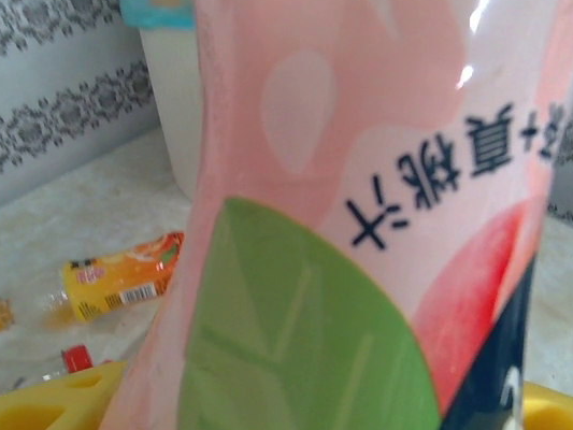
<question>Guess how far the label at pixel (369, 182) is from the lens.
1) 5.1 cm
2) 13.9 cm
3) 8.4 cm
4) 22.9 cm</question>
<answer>1</answer>
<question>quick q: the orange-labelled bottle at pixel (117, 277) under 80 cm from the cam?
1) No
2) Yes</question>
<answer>2</answer>
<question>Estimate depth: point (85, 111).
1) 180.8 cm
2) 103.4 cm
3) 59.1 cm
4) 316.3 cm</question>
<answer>3</answer>
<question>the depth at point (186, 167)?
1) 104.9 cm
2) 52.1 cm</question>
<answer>2</answer>
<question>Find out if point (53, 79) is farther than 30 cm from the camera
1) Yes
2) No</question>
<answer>1</answer>
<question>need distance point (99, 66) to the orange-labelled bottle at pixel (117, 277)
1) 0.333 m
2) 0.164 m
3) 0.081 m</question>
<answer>1</answer>
